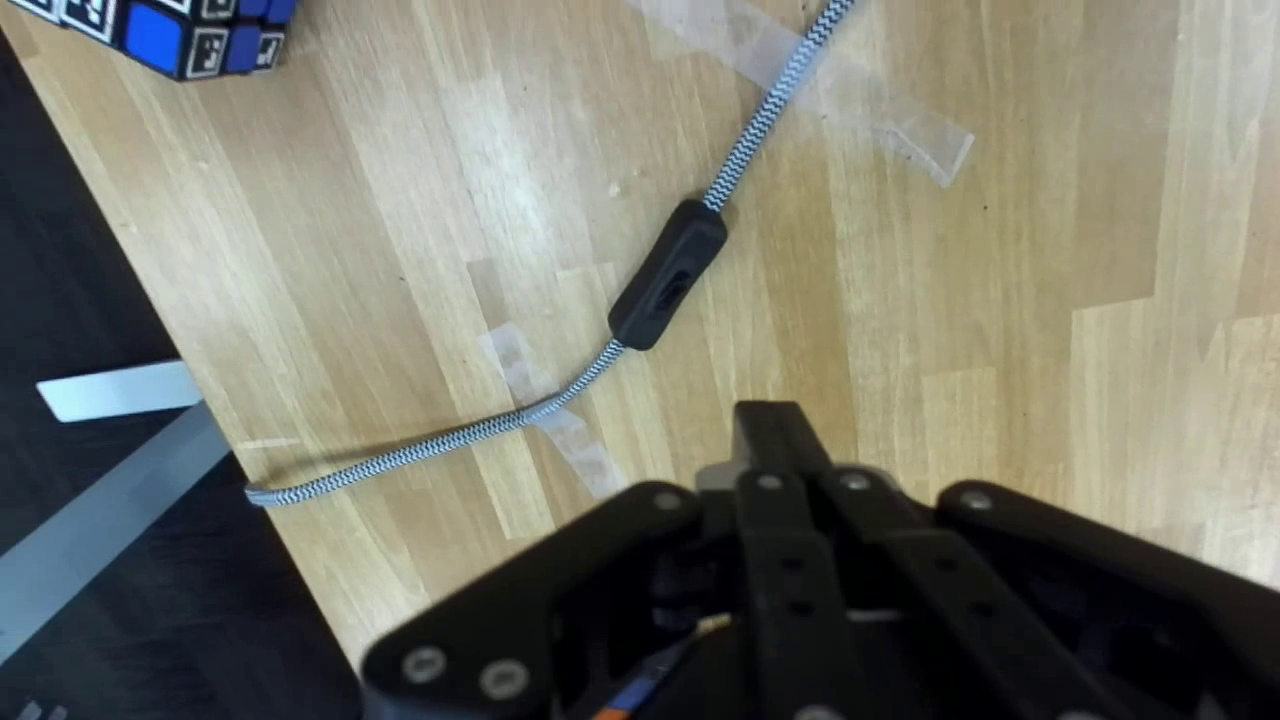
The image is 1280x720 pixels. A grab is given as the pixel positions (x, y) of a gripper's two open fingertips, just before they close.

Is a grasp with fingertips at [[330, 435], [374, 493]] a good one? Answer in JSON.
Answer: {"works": true}

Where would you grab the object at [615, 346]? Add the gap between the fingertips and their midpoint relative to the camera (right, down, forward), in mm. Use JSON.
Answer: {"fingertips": [[412, 414], [450, 467]], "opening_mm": 30, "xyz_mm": [-91, 34, 321]}

